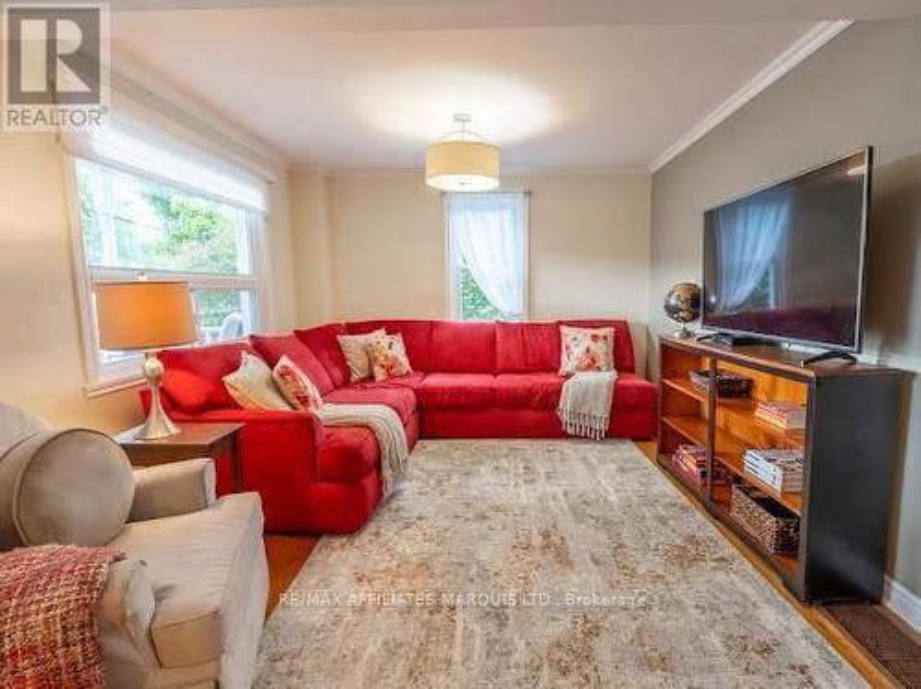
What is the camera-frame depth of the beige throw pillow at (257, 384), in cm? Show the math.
Opposite edges: (242, 351), (274, 411)
True span across the view ~ 34.3 cm
Span in the image = sqrt((274 - 242)**2 + (411 - 351)**2) = 68 px
Focal length ~ 480 px
Depth = focal length * true span / span in the image = 480 * 34.3 / 68 = 242.1 cm
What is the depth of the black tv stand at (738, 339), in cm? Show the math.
Opposite edges: (697, 335), (770, 344)
True span across the view ~ 38.1 cm
Span in the image = sqrt((770 - 697)**2 + (344 - 335)**2) = 74 px
Depth = focal length * true span / span in the image = 480 * 38.1 / 74 = 247.1 cm
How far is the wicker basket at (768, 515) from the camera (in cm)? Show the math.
Opposite edges: (730, 496), (798, 543)
True span across the view ~ 35.5 cm
Span in the image = sqrt((798 - 730)**2 + (543 - 496)**2) = 83 px
Depth = focal length * true span / span in the image = 480 * 35.5 / 83 = 205.3 cm
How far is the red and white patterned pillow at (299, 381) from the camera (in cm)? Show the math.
Opposite edges: (277, 361), (317, 410)
True span across the view ~ 34.2 cm
Span in the image = sqrt((317 - 277)**2 + (410 - 361)**2) = 63 px
Depth = focal length * true span / span in the image = 480 * 34.2 / 63 = 260.6 cm
